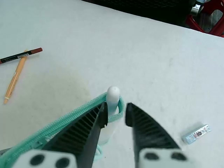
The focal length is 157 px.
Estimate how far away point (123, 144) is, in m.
0.332
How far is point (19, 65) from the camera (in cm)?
38.0
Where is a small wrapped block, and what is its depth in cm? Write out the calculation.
Location: (197, 133)
Opposite edges: (183, 141), (209, 127)
Size in the image = √((209 - 183)² + (141 - 127)²) = 30 px
Actual size ≈ 6.7 cm
Depth = focal length · actual size / size in the image = 157 · 6.7 / 30 = 35.1 cm
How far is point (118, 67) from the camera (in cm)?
39.6
